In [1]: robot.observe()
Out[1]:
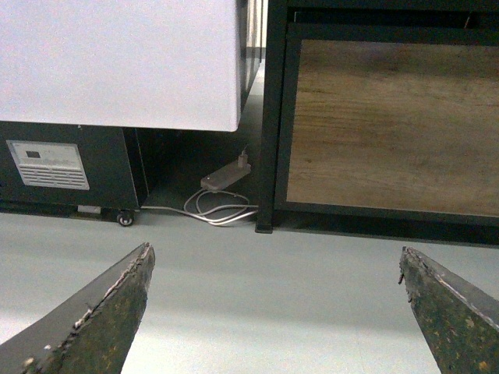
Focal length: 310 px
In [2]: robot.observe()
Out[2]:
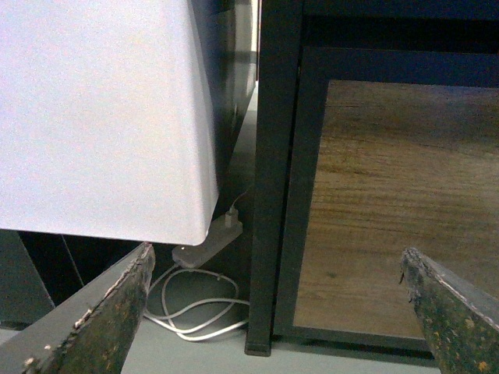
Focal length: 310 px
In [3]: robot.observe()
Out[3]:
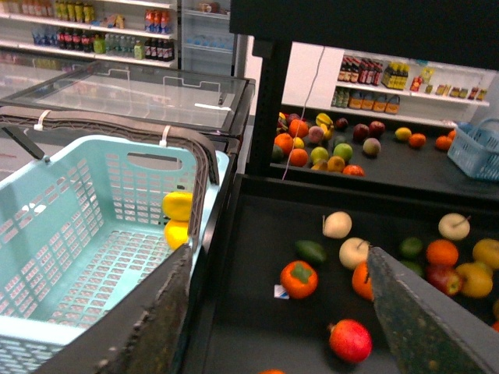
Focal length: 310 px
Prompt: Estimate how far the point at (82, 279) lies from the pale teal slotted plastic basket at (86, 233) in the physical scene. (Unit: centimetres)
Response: 8.9 centimeters

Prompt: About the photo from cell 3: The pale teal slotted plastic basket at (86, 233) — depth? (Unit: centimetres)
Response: 56.6 centimeters

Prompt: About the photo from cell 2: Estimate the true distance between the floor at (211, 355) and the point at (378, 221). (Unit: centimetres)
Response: 44.1 centimeters

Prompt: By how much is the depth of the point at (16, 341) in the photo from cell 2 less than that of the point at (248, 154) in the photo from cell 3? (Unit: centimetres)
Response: 105.9 centimeters

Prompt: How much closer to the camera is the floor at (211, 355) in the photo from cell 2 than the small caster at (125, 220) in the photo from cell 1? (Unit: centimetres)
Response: 33.6 centimeters

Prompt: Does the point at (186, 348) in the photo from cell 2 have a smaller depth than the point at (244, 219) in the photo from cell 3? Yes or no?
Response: Yes

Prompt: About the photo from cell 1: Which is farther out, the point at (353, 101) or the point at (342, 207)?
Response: The point at (342, 207)

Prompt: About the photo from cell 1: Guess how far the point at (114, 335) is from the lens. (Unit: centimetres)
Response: 7.7 centimeters

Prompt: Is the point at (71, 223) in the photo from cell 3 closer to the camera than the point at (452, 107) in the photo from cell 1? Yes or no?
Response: Yes

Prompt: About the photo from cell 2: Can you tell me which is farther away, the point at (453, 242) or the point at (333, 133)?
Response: The point at (453, 242)

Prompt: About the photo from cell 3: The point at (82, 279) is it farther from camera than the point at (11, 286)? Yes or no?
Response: Yes

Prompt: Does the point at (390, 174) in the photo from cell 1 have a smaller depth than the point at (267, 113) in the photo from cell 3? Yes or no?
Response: Yes

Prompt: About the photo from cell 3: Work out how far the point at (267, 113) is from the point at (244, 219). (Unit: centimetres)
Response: 33.1 centimeters

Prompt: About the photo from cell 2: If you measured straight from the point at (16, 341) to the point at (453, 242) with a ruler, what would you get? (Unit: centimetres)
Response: 45.4 centimeters

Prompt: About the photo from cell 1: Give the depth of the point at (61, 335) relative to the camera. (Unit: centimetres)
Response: 6.1 centimeters

